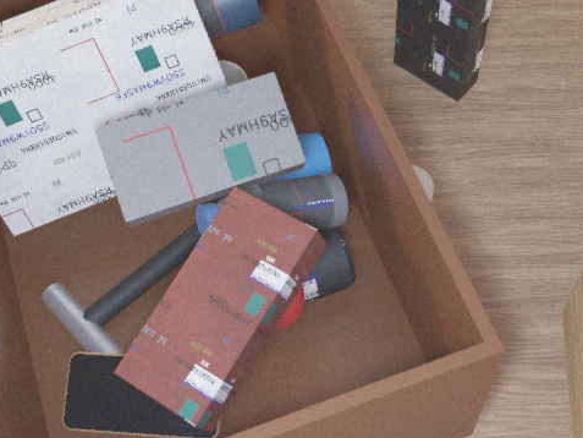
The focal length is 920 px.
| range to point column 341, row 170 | 41.3 in. |
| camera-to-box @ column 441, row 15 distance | 39.5 in. |
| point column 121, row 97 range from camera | 35.5 in. |
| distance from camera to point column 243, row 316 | 31.1 in. |
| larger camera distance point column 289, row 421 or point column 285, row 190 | Point column 285, row 190. |
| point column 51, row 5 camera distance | 34.7 in. |
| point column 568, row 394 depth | 35.9 in. |
